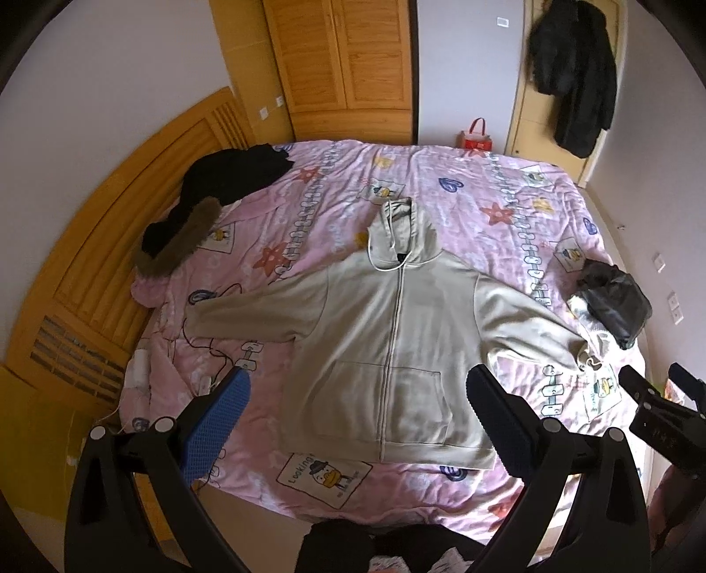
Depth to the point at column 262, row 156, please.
1234 millimetres
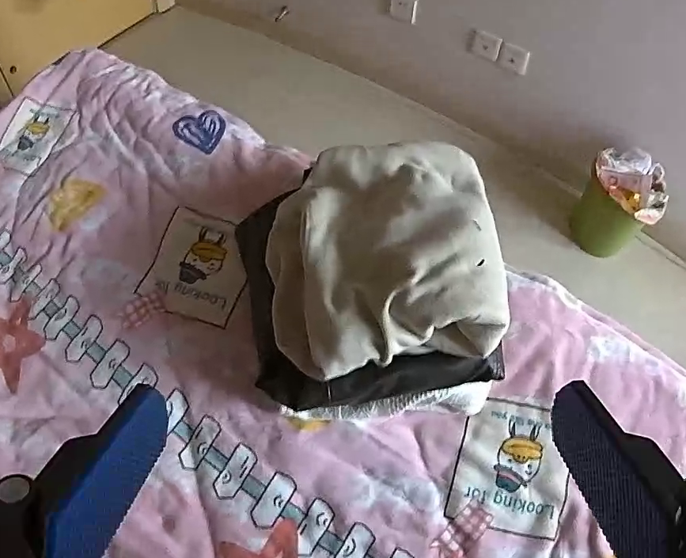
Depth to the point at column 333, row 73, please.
1728 millimetres
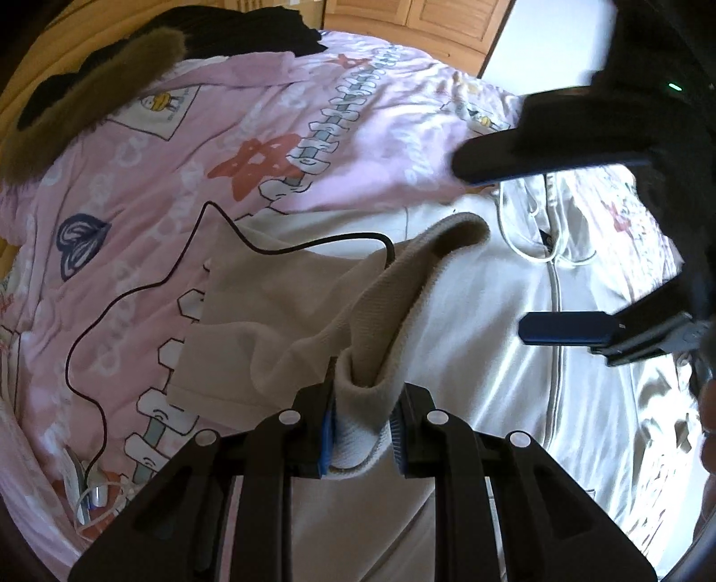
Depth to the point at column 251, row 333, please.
237 millimetres
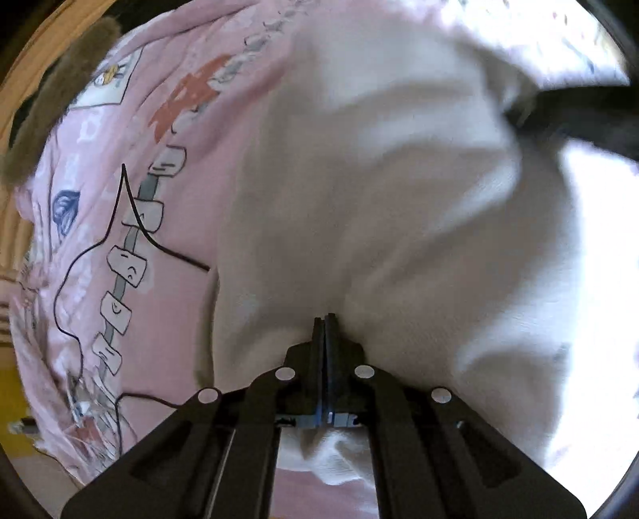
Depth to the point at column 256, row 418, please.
56 millimetres
